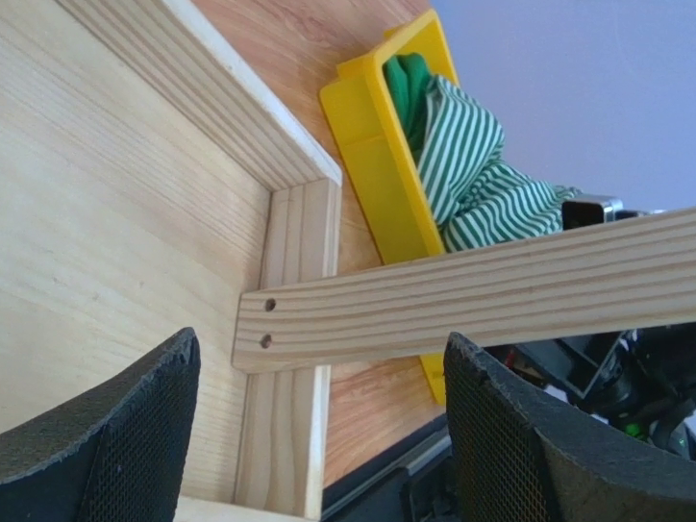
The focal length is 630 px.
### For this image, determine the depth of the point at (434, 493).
57.1 centimetres

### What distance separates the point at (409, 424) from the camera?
58.5 centimetres

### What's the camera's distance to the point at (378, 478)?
50.9 centimetres

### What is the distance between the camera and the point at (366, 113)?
51.6 centimetres

